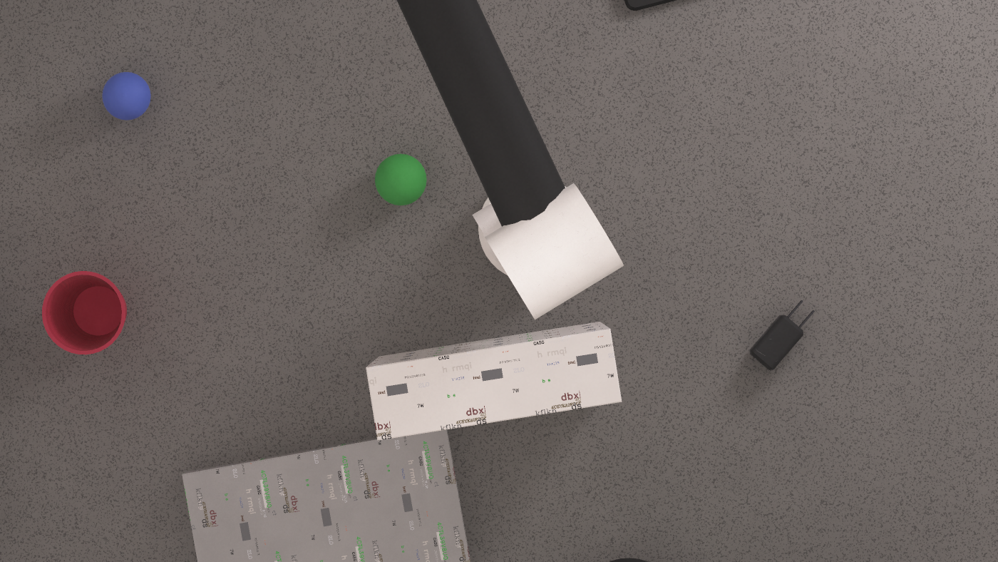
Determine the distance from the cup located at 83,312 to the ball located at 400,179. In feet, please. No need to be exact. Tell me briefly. I'd say 1 ft.
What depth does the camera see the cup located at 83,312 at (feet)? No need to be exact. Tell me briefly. Somewhere near 9 ft.
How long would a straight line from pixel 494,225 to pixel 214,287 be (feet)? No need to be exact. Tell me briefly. They're about 1 ft apart.
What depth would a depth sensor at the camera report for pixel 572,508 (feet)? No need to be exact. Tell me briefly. The camera is 9 ft from pixel 572,508.
